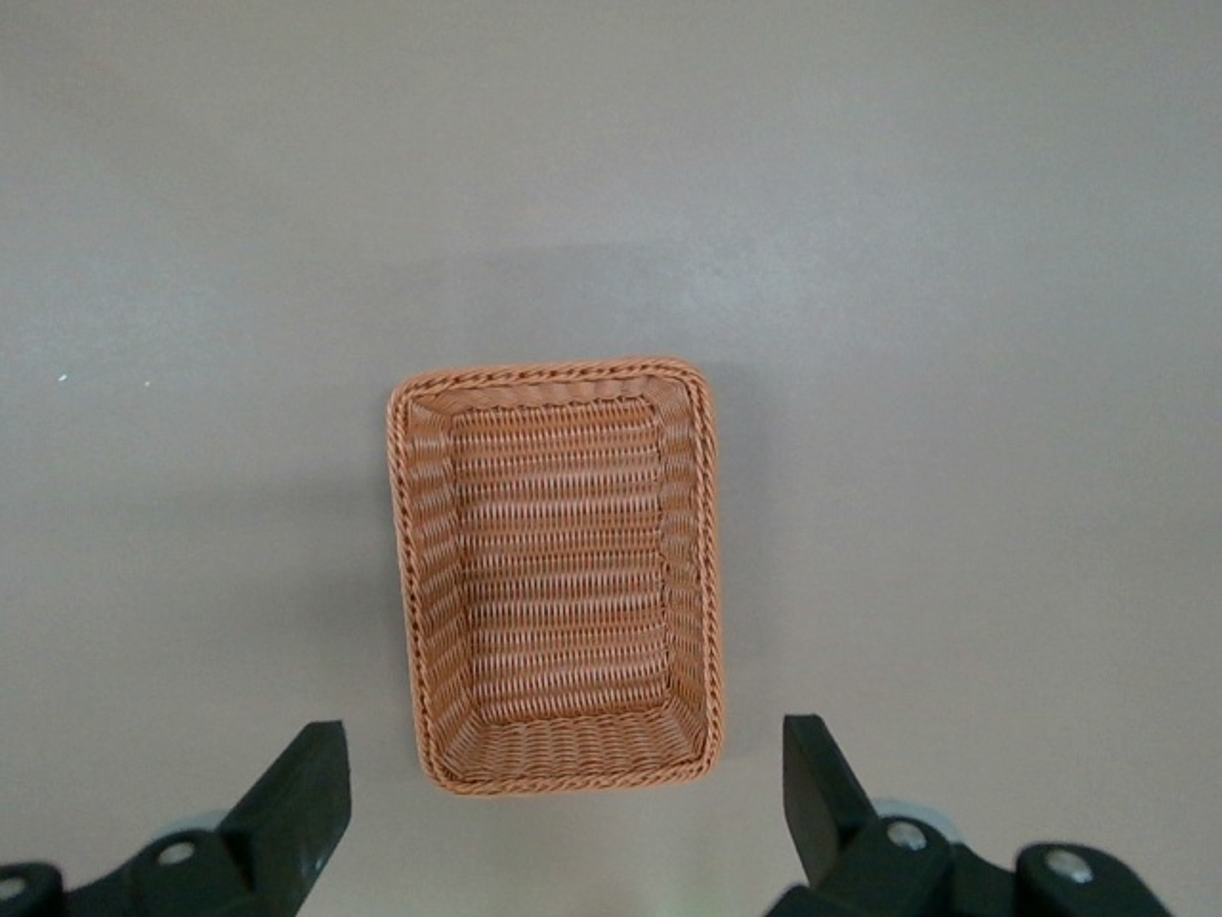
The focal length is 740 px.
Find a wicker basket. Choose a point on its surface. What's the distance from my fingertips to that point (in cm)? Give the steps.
Where the fingertips would meet: at (567, 730), depth ≈ 16.4 cm
Wicker basket: at (554, 488), depth ≈ 61.3 cm
Ahead = object depth − fingertip depth = 61.3 − 16.4 = 44.9 cm
Right of the fingertips ≈ -4.0 cm
Down from the fingertips ≈ -3.8 cm
Distance = √(ahead² + right² + down²) = √(44.9² + (-4.0)² + (-3.8)²) = 45.2 cm
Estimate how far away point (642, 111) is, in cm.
57.6
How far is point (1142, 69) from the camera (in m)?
0.573
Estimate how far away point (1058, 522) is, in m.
0.624
